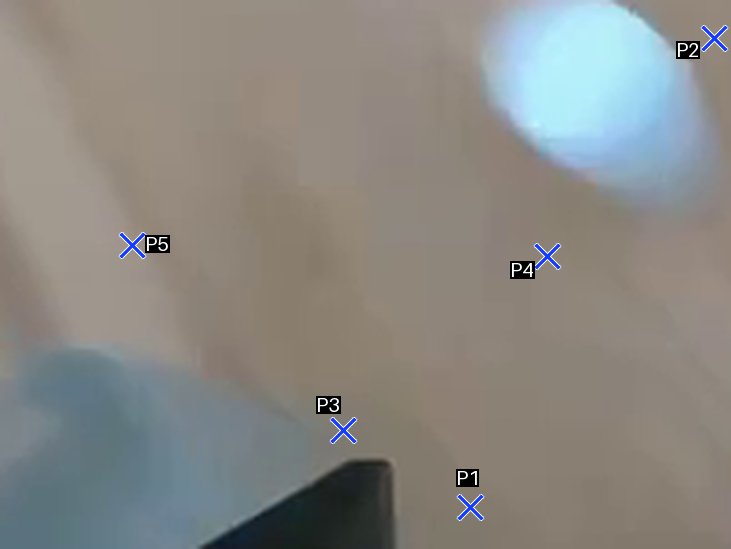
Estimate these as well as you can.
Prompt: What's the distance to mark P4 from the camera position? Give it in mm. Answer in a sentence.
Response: Mark P4 sits about 336 mm away.

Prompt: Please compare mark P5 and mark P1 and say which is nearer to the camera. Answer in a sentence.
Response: The nearer one is mark P1.

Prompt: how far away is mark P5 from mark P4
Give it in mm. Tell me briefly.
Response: Around 139 mm, point to point.

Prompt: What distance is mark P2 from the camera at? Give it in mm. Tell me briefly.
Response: Somewhere near 322 mm.

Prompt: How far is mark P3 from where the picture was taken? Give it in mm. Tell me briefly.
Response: Approximately 357 mm.

